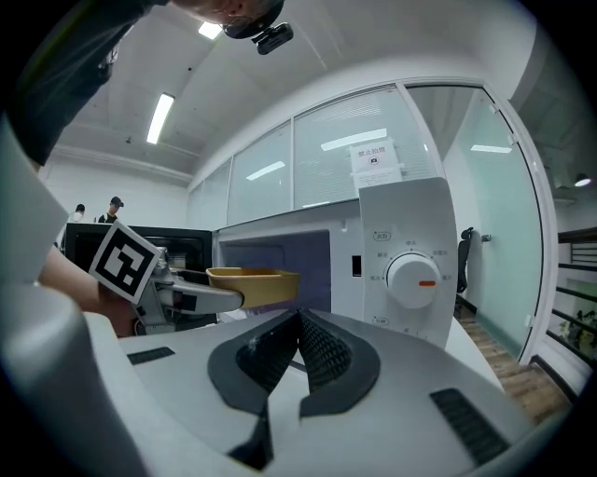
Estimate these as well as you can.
What depth does the camera see point [421, 185] at, in centimeters?
8
Where along the depth axis is point [201, 149], counting from the camera, in centimeters?
264
Please tell me whether point [196, 305] or point [235, 119] is farther from the camera.
point [235, 119]
For this image, determine the depth of point [386, 176]. Measure in centimeters.
78
I need to know which is nearer the camera, point [216, 213] or point [273, 124].
point [273, 124]
How far do you reckon point [273, 124] is from point [216, 213], in centimeters?
141
